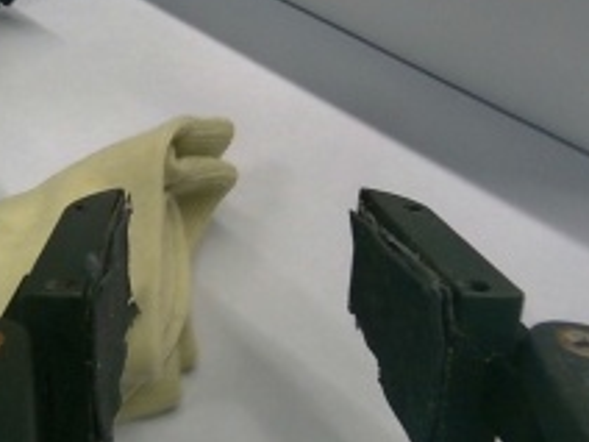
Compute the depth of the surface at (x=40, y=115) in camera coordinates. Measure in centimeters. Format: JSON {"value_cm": 17.1}
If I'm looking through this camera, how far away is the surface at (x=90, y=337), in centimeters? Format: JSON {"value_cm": 6.4}
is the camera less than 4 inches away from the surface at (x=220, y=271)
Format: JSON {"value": false}
